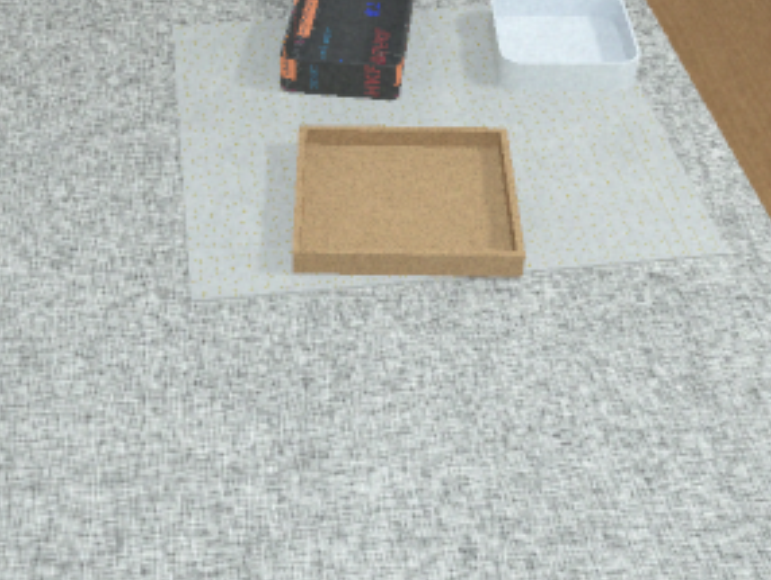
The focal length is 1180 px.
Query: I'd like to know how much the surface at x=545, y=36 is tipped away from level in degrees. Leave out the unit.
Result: 0
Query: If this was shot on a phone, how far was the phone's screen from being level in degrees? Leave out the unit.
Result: 45
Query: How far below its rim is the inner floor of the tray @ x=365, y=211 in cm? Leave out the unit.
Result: 1.7
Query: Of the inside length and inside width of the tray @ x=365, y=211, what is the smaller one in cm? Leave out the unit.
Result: 14.9
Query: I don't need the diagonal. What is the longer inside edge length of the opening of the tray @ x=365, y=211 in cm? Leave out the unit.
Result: 16.7
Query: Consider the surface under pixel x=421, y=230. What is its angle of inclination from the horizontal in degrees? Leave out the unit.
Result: 0
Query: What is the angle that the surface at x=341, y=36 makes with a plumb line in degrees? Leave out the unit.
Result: 90
